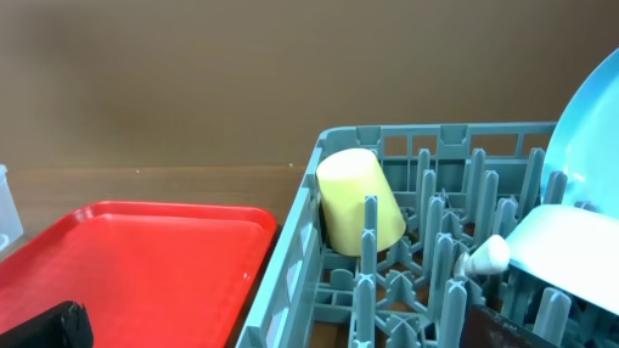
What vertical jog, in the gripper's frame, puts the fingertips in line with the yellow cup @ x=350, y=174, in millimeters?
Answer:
down by 71 millimeters
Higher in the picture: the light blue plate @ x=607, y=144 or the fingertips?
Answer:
the light blue plate @ x=607, y=144
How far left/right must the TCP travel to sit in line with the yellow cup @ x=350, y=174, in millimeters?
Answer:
right by 67 millimeters
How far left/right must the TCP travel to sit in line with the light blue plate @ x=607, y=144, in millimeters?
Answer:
right by 302 millimeters
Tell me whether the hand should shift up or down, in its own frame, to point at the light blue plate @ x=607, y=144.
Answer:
down
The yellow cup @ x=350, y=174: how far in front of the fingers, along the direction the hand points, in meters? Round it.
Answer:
0.25 meters
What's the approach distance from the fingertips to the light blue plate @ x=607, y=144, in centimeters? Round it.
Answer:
27 centimeters
